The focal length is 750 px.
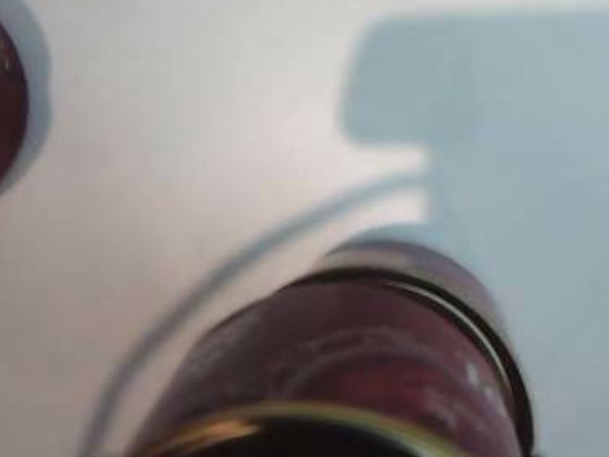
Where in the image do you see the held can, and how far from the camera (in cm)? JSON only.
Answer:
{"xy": [344, 429], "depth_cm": 7.5}

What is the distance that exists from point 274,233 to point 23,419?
0.231 feet

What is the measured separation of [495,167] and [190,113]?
0.066 metres

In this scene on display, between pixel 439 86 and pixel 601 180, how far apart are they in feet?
0.127

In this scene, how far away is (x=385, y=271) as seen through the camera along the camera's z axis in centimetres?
13.8

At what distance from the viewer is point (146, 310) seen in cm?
17.1

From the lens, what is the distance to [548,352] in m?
0.154

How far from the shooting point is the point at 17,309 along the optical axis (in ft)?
0.579

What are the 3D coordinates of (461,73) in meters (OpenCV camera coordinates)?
(0.032, -0.032, 0.151)

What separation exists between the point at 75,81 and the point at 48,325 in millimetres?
54

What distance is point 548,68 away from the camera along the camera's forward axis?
0.147 metres

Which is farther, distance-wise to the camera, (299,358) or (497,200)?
(497,200)

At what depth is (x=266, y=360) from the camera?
8.8 centimetres

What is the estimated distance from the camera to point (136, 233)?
0.169 metres

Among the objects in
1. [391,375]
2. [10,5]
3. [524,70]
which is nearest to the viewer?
[391,375]

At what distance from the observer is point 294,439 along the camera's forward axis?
7.6 centimetres

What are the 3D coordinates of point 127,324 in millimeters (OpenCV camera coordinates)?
(-38, 21, 172)

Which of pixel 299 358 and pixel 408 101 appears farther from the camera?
pixel 408 101
